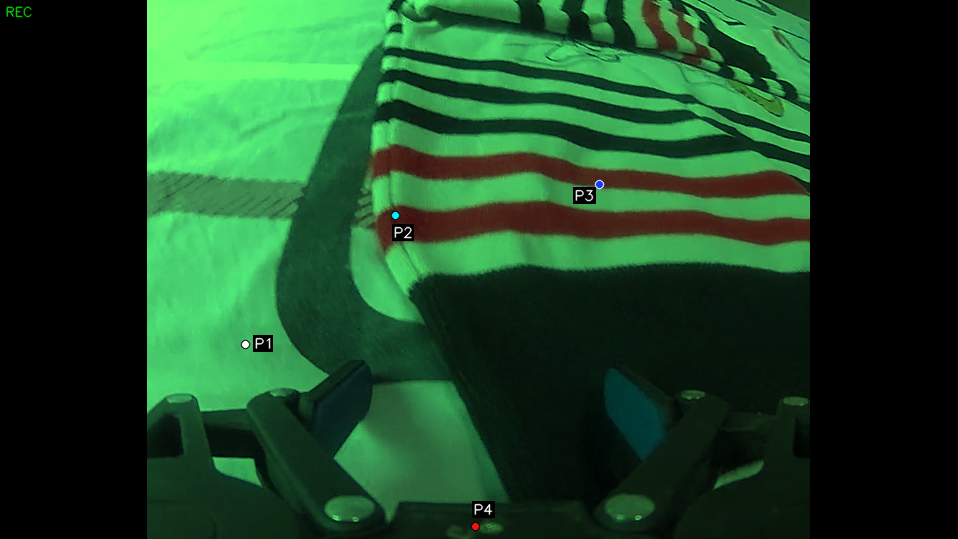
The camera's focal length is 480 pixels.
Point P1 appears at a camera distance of 5.5 in.
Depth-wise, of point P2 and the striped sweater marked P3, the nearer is point P2.
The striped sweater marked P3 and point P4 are 7.4 in apart.
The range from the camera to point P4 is 2.3 in.
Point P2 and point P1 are 3.0 in apart.
